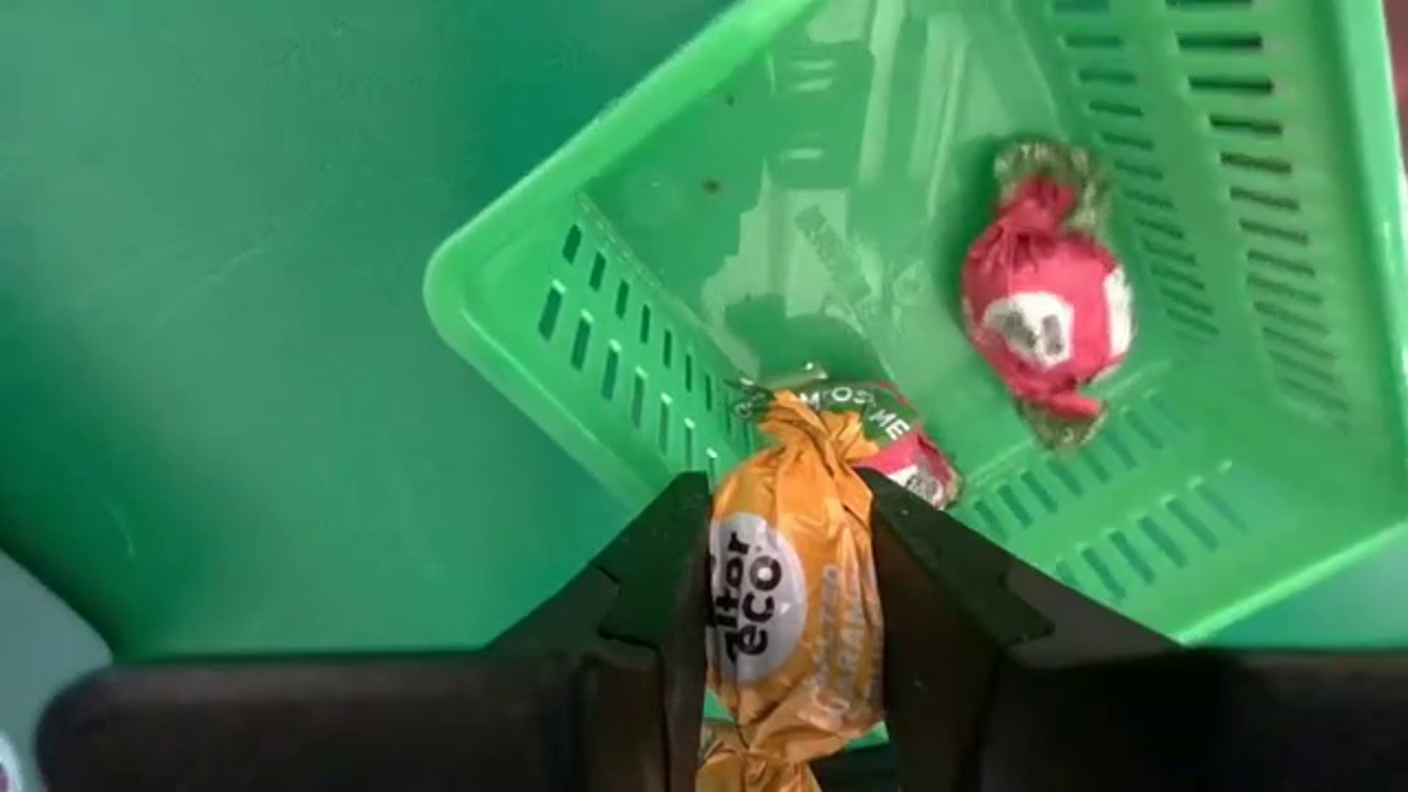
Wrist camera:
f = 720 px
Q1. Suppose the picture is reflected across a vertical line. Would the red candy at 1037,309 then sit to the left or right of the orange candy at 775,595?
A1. left

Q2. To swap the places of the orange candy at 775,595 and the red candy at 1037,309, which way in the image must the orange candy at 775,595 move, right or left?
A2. right

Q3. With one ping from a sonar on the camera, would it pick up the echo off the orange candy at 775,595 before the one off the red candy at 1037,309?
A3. yes

